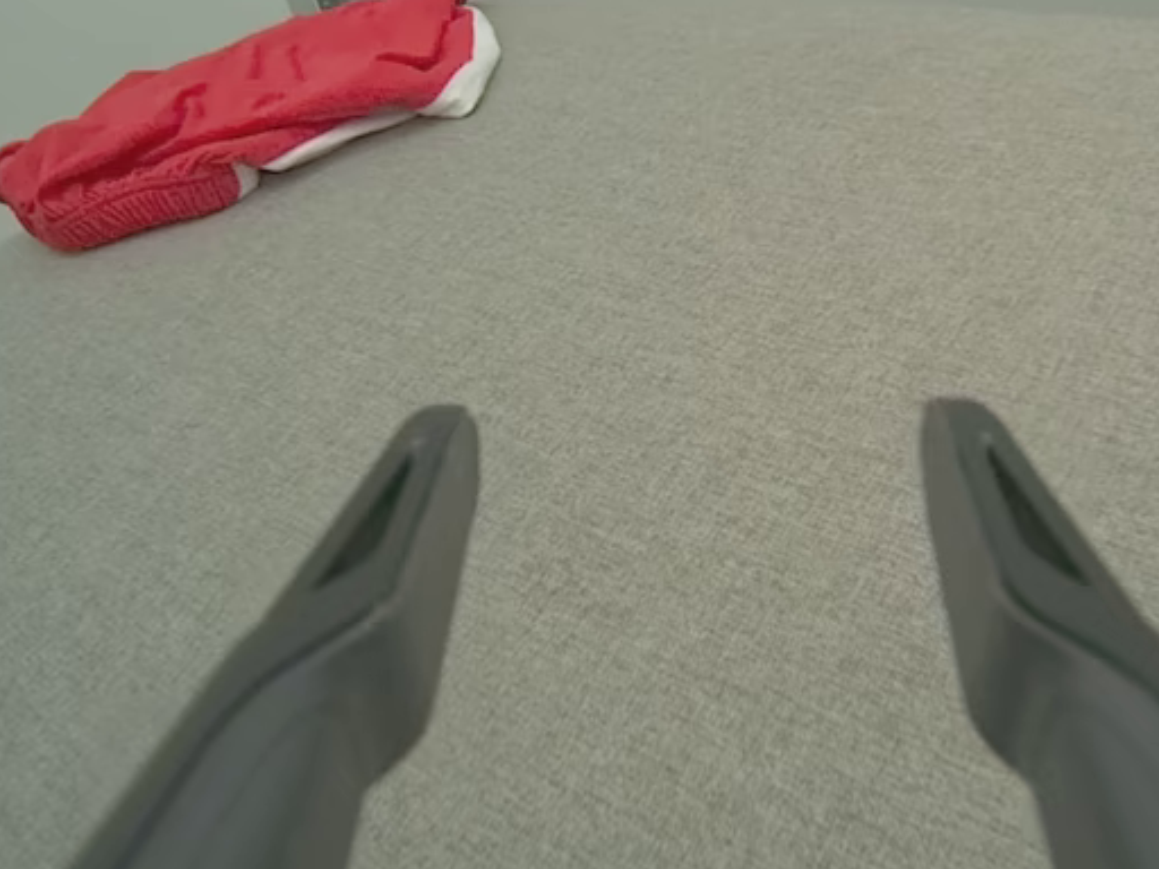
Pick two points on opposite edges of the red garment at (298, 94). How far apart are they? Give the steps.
Actual span ≈ 22.1 cm
Endpoints: (8, 204), (486, 24)
Span in the image = √((486 − 8)² + (204 − 24)²) = 511 px
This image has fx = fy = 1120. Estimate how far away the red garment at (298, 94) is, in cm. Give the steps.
Distance = focal length × actual span ÷ span in the image = 1120 × 22.1 ÷ 511 = 48.4 cm
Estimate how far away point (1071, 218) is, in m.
0.32
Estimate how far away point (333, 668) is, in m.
0.08
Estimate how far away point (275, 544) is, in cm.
28.8
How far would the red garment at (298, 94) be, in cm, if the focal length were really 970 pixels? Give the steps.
Distance = focal length × actual span ÷ span in the image = 970 × 22.1 ÷ 511 = 42.0 cm
